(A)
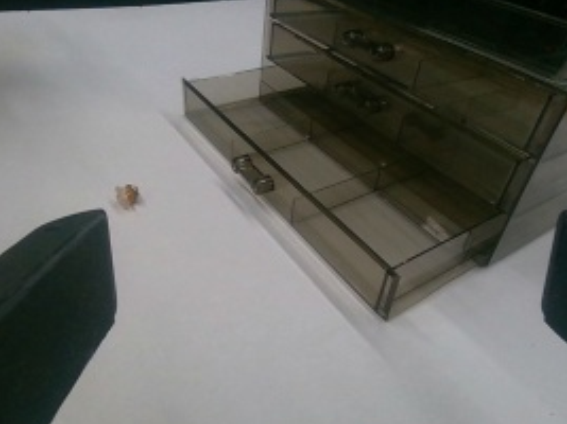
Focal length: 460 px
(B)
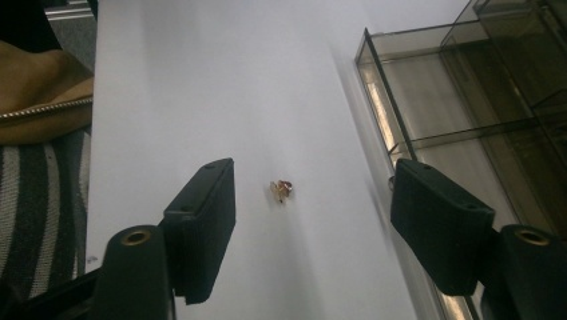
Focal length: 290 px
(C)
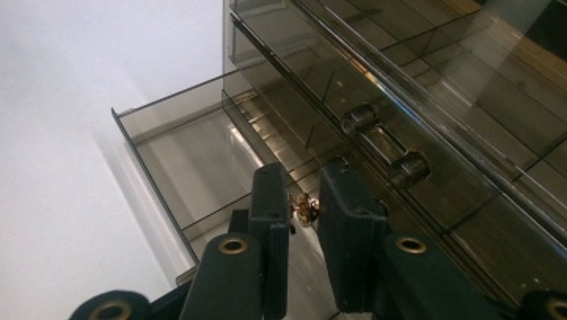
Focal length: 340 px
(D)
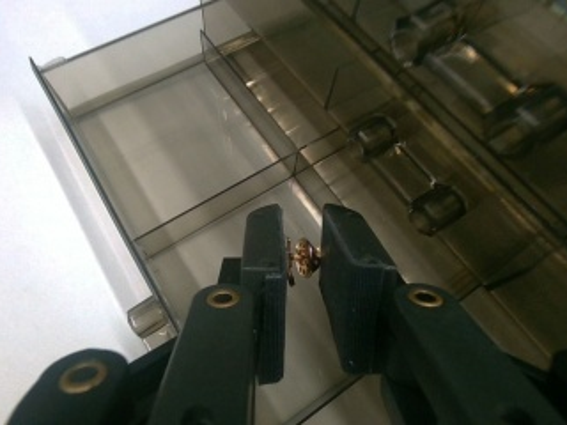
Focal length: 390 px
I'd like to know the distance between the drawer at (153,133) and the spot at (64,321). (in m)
0.081 m
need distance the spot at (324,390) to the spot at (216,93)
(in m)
0.129 m
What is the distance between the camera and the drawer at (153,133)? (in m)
0.161 m
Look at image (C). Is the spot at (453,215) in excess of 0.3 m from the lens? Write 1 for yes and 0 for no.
0
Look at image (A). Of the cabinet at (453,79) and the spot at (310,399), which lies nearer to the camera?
The spot at (310,399)
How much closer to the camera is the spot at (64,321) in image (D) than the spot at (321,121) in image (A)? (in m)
0.211 m
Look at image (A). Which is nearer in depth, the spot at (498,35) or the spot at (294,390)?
The spot at (294,390)
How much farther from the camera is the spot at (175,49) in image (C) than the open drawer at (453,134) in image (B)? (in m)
0.070 m
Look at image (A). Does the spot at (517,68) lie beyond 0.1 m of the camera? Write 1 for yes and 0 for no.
1
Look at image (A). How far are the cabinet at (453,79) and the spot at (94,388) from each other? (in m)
0.217 m
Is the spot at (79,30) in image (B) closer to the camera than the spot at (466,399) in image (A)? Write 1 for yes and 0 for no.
0
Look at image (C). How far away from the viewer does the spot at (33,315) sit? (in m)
0.147 m
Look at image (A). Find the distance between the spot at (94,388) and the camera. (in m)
0.178 m
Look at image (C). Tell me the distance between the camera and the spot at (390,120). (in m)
0.124 m
